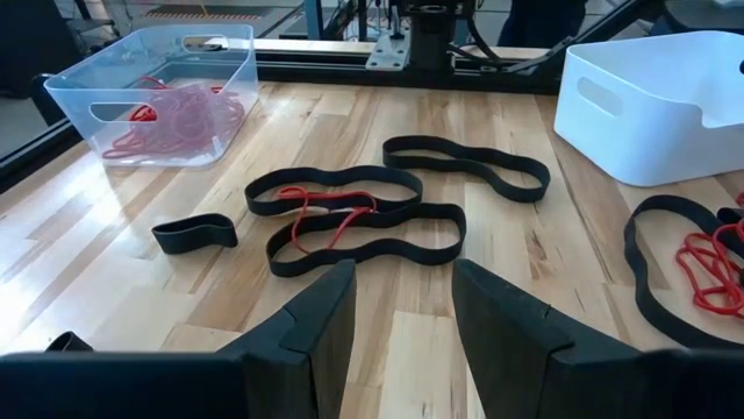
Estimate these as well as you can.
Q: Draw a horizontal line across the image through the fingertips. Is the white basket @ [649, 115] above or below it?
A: above
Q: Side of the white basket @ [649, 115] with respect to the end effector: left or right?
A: right
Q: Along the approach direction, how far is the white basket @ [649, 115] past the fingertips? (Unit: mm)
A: 195
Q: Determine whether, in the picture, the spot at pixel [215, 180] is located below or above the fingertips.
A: above
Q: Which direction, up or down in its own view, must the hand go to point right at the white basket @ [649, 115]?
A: up
